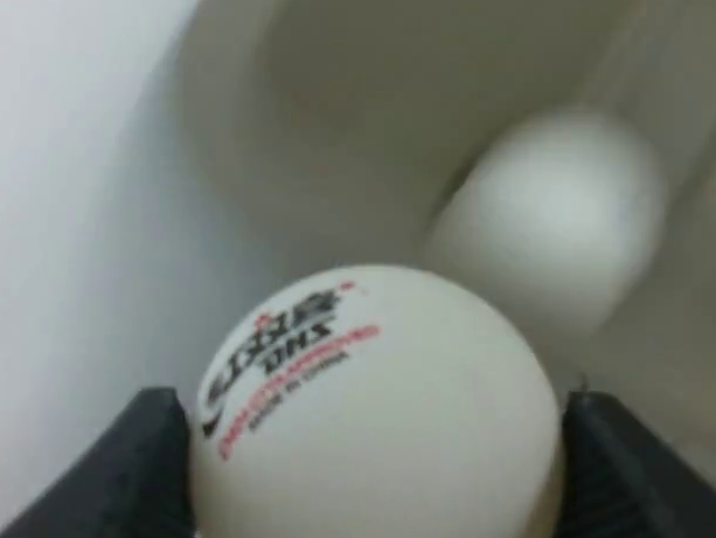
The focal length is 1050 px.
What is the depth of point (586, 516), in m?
0.104
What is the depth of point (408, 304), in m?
0.108
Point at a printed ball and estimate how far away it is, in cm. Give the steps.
Location: (380, 464)
Endpoints: (193, 440), (558, 440)
Size in the image = 558 - 193 = 365 px
Actual size ≈ 3.7 cm
Distance = focal length × actual size / size in the image = 1050 × 3.7 / 365 = 10.6 cm
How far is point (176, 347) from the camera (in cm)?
20.4
